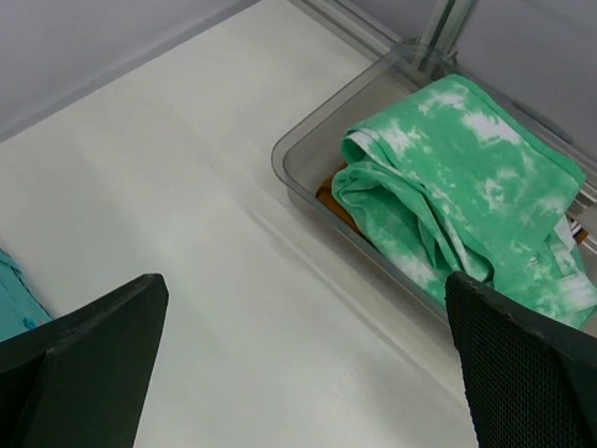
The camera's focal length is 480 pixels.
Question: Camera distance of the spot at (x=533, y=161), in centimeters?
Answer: approx. 56.9cm

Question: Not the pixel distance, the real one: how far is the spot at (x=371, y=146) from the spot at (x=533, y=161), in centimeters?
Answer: approx. 19.8cm

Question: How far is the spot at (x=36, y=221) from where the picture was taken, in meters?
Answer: approx. 0.580m

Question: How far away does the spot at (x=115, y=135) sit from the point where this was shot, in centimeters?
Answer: approx. 64.8cm

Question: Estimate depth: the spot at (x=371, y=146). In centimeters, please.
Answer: approx. 54.4cm

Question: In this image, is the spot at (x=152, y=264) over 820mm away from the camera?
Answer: no

